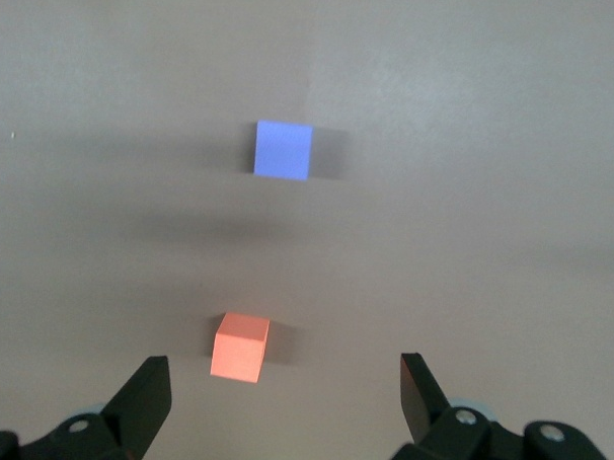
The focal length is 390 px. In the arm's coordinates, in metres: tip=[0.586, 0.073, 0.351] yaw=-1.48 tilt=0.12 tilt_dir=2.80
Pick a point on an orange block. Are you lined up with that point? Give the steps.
Orange block: at (242, 333)
Going straight down, the gripper lands at: (314, 203)
Error right in the picture ≈ -0.091 m
Error up in the picture ≈ -0.159 m
Picture right, in the arm's axes = (cos(yaw), sin(yaw)) = (cos(-1.48), sin(-1.48)) = (0.091, -0.996)
Picture up, in the arm's axes = (-sin(yaw), cos(yaw)) = (0.996, 0.091)
Move = error right * picture right + error up * picture up = -0.091 * (0.091, -0.996) + (-0.159) * (0.996, 0.091) = (-0.167, 0.076) m
Goal = tip + move = (0.586, 0.073) + (-0.167, 0.076) = (0.419, 0.149) m
Length of the move = sqrt((-0.167)^2 + 0.076^2) = 0.183 m
Lined up (within 0.02 m)? 0.183 >= 0.02, so no
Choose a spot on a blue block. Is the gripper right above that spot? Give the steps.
Blue block: at (283, 146)
Going straight down, the gripper lands at: (314, 203)
Error right in the picture ≈ -0.030 m
Error up in the picture ≈ 0.076 m
Picture right, in the arm's axes = (cos(yaw), sin(yaw)) = (cos(-1.48), sin(-1.48)) = (0.091, -0.996)
Picture up, in the arm's axes = (-sin(yaw), cos(yaw)) = (0.996, 0.091)
Move = error right * picture right + error up * picture up = -0.030 * (0.091, -0.996) + 0.076 * (0.996, 0.091) = (0.073, 0.037) m
Goal = tip + move = (0.586, 0.073) + (0.073, 0.037) = (0.659, 0.110) m
Length of the move = sqrt(0.073^2 + 0.037^2) = 0.082 m
Lined up (within 0.02 m)? 0.082 >= 0.02, so no
